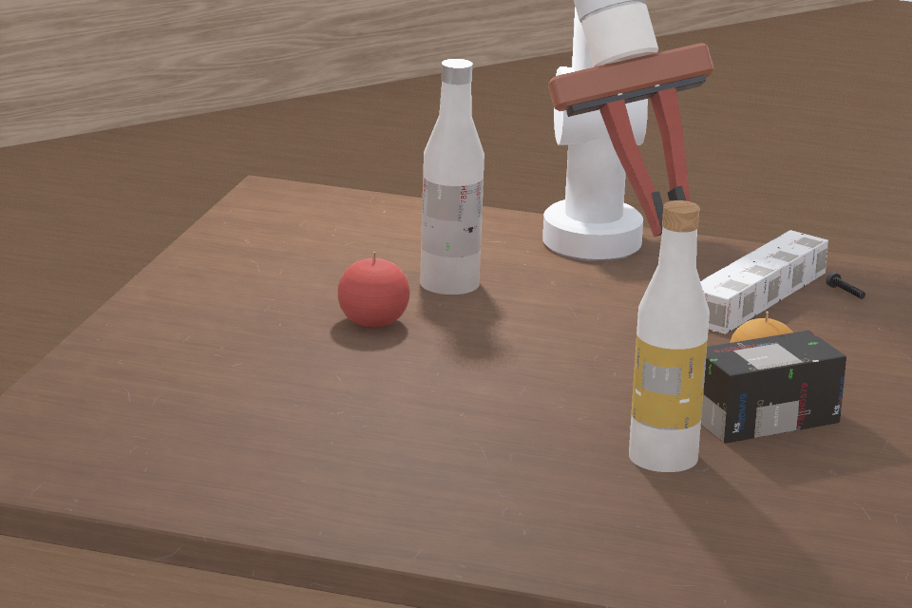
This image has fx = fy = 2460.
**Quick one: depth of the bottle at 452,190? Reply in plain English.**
Maybe 7.9 feet.

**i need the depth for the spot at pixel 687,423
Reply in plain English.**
Around 6.8 feet.

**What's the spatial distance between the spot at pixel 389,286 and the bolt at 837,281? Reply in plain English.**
I'd say 1.6 feet.

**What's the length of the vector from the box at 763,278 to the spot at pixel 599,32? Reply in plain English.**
Straight line: 1.4 feet.

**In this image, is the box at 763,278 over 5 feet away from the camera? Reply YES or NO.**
YES.

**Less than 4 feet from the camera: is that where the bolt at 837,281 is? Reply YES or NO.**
NO.

